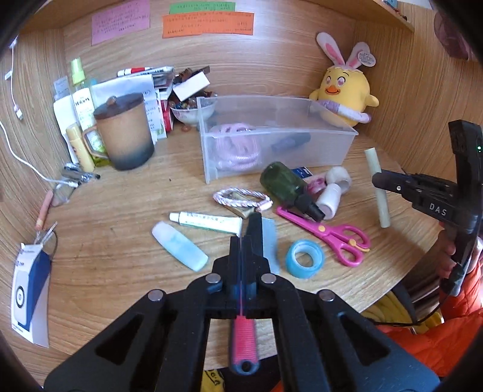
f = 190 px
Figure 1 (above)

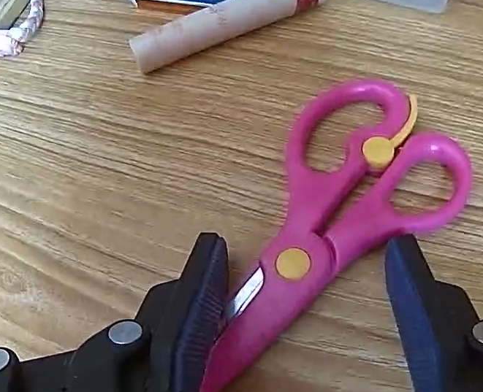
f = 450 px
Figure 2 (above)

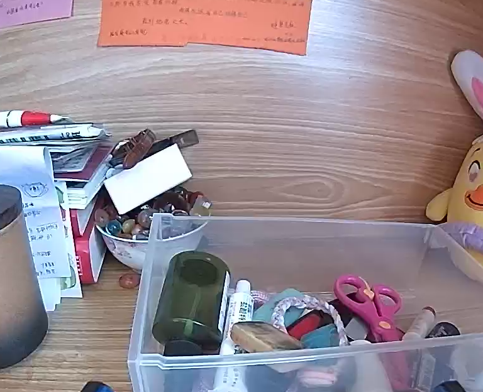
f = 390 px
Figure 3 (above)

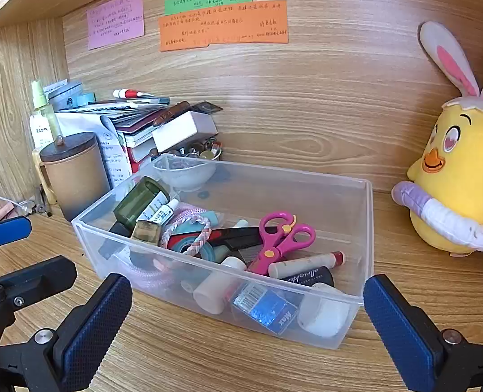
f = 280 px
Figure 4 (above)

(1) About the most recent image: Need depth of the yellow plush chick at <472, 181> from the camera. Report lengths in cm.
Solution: 19
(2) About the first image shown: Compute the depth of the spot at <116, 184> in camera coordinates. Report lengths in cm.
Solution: 25
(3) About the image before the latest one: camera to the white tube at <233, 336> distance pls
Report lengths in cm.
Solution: 20
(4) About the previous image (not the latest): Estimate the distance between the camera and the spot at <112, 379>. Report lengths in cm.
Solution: 23
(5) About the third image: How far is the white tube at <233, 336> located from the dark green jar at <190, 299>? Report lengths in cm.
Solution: 3
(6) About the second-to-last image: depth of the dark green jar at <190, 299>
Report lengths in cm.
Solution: 21
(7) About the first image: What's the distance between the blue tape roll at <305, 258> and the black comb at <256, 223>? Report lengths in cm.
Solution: 7
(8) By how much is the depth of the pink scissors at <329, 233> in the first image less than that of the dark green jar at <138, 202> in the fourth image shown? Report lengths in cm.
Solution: 7
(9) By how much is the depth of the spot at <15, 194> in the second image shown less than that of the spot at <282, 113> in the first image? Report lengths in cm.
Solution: 22
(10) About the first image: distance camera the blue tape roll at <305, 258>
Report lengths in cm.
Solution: 19
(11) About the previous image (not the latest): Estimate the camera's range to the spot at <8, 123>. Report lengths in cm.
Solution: 35
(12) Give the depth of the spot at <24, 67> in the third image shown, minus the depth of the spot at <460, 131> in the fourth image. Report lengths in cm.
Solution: 14
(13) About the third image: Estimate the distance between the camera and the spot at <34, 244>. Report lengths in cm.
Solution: 29
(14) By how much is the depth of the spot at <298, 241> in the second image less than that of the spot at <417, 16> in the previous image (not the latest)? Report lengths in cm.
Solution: 26
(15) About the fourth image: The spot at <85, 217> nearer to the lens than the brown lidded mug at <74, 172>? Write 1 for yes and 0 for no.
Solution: 1
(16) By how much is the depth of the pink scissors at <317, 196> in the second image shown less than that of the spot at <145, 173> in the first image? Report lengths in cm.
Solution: 14
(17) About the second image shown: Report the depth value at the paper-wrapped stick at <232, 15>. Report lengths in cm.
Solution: 17
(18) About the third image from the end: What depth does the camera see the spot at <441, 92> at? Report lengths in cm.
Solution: 15
